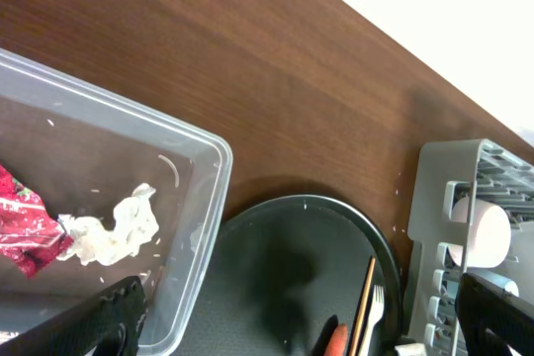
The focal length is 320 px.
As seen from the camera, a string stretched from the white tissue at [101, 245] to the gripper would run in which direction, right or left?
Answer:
right
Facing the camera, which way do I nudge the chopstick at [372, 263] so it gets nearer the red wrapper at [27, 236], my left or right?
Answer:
right
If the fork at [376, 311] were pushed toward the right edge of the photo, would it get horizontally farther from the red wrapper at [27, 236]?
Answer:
yes
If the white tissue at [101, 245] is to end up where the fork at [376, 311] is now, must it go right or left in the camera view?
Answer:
right
